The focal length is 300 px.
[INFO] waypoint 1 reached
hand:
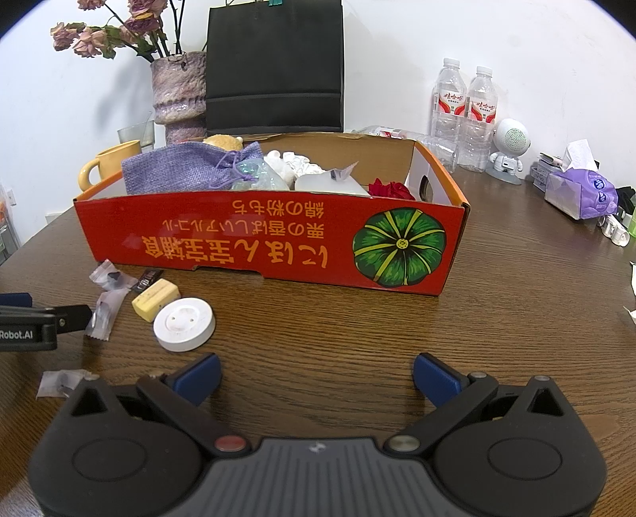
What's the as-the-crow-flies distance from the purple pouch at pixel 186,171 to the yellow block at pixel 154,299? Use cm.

11.1

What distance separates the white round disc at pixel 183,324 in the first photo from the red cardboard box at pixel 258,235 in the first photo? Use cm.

7.5

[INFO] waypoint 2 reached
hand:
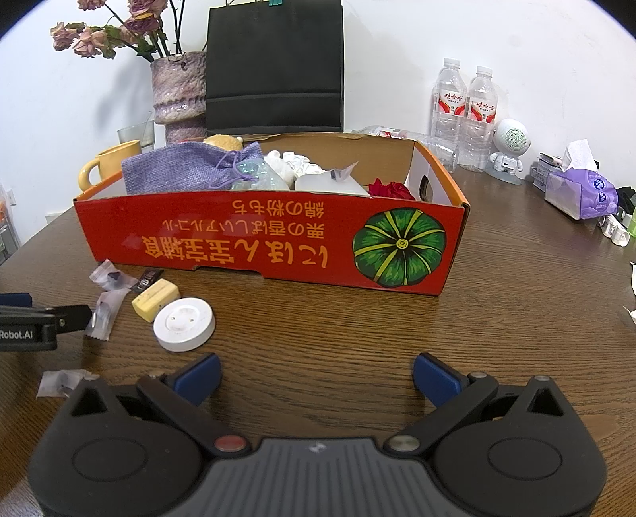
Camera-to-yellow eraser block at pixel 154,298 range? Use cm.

18.1

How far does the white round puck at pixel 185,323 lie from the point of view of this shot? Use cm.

16.7

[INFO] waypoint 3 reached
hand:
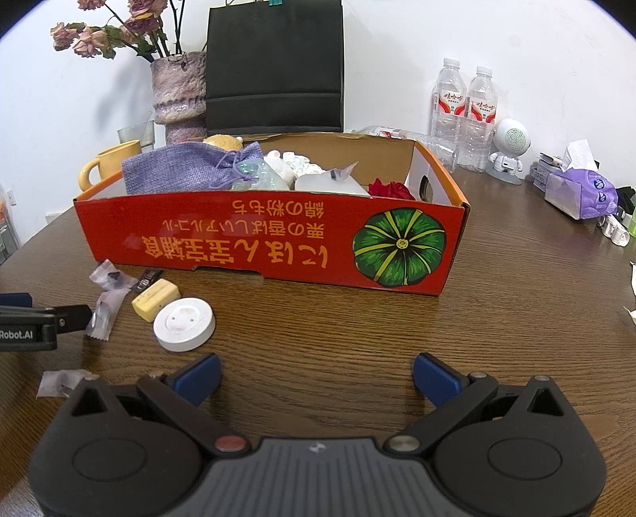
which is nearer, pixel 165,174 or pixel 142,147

pixel 165,174

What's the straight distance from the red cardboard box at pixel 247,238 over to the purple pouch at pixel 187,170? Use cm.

9.3

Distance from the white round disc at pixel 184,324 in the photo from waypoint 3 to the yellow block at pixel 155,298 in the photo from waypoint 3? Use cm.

3.6

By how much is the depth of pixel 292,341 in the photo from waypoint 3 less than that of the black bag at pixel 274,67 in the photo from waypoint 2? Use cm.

23.1

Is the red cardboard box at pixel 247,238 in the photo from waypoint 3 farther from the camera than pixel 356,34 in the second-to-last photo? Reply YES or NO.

NO

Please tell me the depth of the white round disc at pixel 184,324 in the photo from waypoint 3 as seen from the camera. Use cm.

16.7

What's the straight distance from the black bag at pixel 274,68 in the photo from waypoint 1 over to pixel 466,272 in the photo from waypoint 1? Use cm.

45.0

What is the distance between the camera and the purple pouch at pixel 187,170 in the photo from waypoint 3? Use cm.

21.7

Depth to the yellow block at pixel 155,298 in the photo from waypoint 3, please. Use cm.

18.1

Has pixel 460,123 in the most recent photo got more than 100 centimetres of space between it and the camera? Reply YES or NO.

NO

